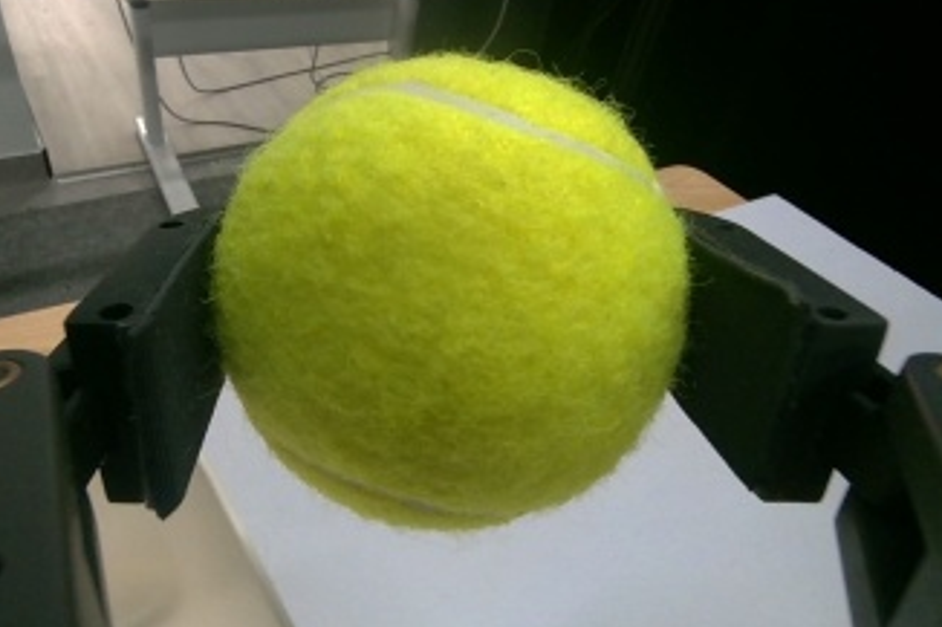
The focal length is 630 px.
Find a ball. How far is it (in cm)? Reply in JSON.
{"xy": [452, 284], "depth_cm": 7.6}
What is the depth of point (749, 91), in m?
1.280
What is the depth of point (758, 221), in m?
0.580
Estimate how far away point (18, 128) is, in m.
1.538
